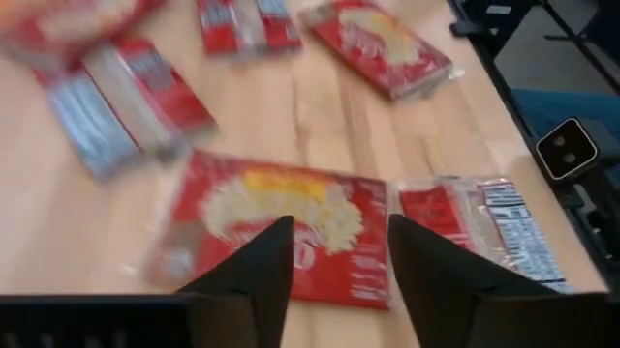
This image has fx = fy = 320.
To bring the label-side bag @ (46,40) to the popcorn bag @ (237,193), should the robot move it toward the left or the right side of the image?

right

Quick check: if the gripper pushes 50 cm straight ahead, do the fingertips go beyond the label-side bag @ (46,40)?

Yes.

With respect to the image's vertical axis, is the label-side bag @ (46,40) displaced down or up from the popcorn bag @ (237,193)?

up

